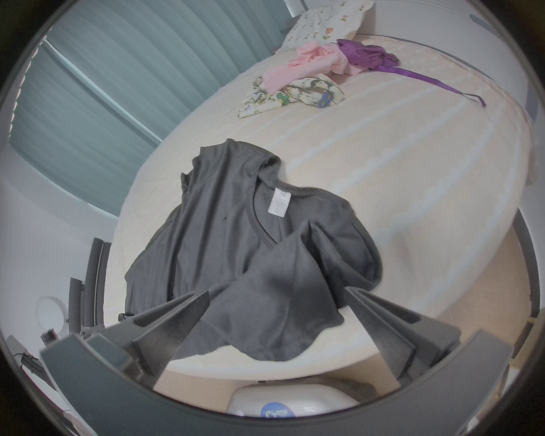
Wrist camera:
| less depth (pixel [187, 103] vs pixel [296, 352]) | Pixel [296, 352] |
| pixel [169, 98] ↔ pixel [364, 187] distance | 171.7 cm |
| camera-to-pixel [365, 283] distance | 11.3 cm |
| depth to pixel [360, 204] | 15.0 cm |
| distance from camera to pixel [169, 98] | 95.8 cm |
